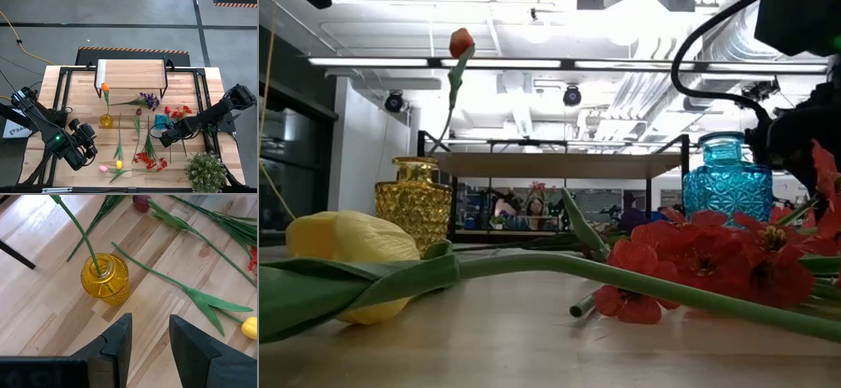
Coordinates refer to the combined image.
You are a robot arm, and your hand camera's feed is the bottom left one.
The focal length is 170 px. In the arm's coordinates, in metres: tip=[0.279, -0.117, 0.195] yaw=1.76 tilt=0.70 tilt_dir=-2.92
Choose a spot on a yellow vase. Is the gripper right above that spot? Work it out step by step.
Yellow vase: at (105, 279)
Where the gripper would land: (147, 344)
Gap right in the picture ≈ -0.058 m
Gap up in the picture ≈ 0.080 m
Picture right, in the arm's axes = (cos(yaw), sin(yaw)) = (cos(1.76), sin(1.76)) = (-0.188, 0.982)
Picture up, in the arm's axes = (-sin(yaw), cos(yaw)) = (-0.982, -0.188)
Move = gap right × picture right + gap up × picture up = -0.058 × (-0.188, 0.982) + 0.080 × (-0.982, -0.188) = (-0.068, -0.072) m
Goal = tip + move = (0.279, -0.117) + (-0.068, -0.072) = (0.211, -0.189) m
Length of the move = √((-0.068)² + (-0.072)²) = 0.099 m
Lined up (within 0.02 m)? 0.099 ≥ 0.02, so no
